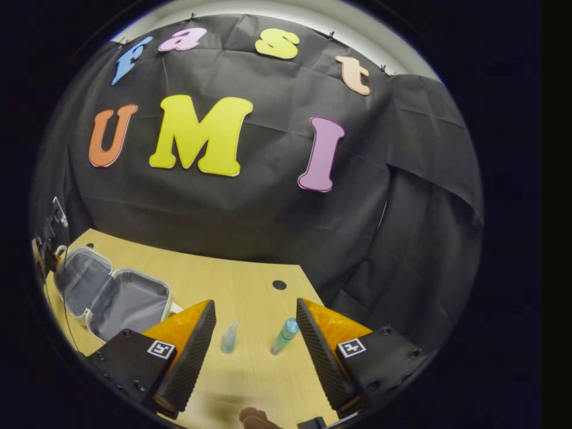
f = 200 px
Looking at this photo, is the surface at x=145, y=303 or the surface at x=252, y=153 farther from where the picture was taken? the surface at x=252, y=153
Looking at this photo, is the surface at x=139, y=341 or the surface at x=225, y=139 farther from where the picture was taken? the surface at x=225, y=139
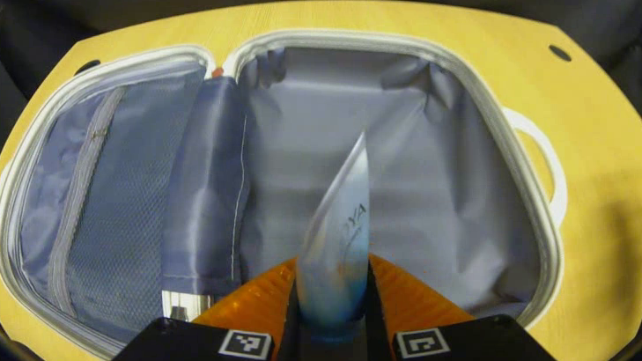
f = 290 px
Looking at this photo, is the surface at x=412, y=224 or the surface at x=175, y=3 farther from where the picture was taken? the surface at x=175, y=3
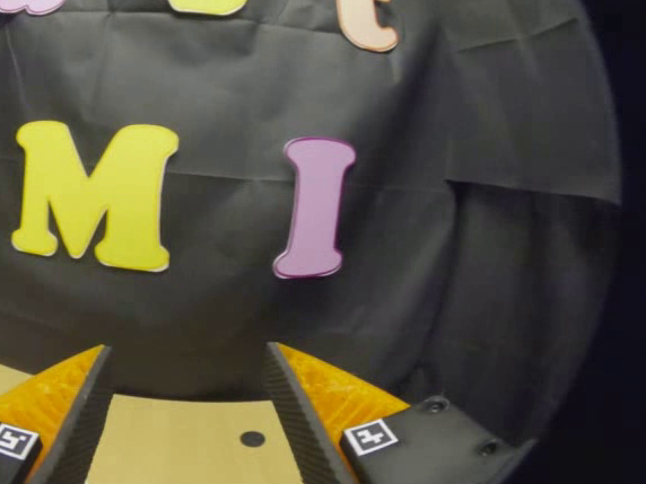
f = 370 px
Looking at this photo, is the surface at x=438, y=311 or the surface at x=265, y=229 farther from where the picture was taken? the surface at x=438, y=311
